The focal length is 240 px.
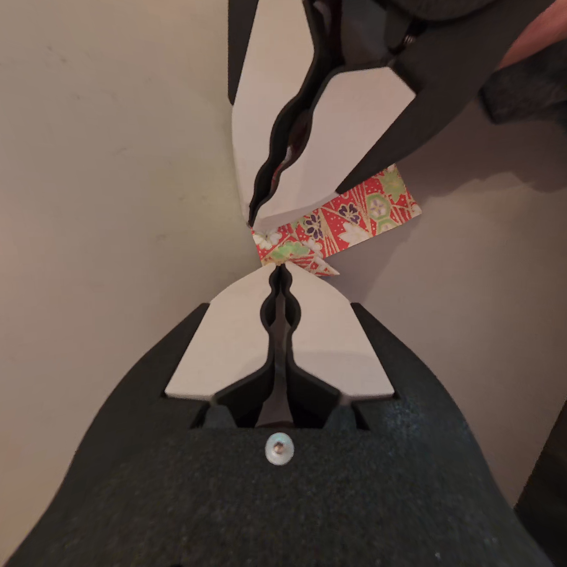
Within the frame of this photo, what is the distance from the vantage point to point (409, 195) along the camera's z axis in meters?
0.15

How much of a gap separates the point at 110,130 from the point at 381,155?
0.16 metres

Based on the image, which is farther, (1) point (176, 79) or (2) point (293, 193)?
(1) point (176, 79)

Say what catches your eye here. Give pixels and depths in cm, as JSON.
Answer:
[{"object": "paper", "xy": [337, 227], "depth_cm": 15.0}, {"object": "beige table", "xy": [107, 184], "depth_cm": 14.1}]

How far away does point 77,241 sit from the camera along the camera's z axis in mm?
139

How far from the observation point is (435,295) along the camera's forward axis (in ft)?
0.50

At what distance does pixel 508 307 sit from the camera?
0.16 m

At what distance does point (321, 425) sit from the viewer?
0.472 feet

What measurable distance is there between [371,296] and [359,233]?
4.0 centimetres

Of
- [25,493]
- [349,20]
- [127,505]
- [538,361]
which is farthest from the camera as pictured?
[538,361]

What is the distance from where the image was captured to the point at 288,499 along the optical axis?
0.04 m

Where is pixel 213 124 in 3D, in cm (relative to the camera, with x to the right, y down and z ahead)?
(-4.3, -9.8, 14.7)

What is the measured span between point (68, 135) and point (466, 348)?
0.28 meters

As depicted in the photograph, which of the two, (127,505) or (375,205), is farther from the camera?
(375,205)

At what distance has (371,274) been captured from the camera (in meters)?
0.15

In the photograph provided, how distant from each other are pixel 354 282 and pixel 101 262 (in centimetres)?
15.2

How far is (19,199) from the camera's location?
0.450 ft

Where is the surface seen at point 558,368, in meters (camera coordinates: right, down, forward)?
(0.181, 0.056, 0.156)
